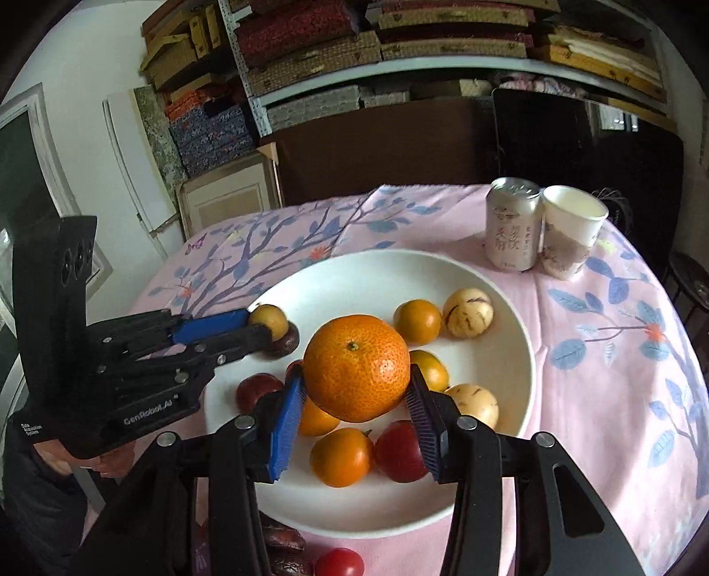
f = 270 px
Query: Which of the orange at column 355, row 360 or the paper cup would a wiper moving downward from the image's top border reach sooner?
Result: the paper cup
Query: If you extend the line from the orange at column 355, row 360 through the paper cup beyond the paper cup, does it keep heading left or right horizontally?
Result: right
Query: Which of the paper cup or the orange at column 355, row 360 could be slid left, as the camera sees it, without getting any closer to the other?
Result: the orange
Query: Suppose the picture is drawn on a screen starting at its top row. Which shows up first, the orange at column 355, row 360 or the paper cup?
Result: the paper cup
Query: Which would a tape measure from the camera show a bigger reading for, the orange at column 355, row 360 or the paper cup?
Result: the paper cup
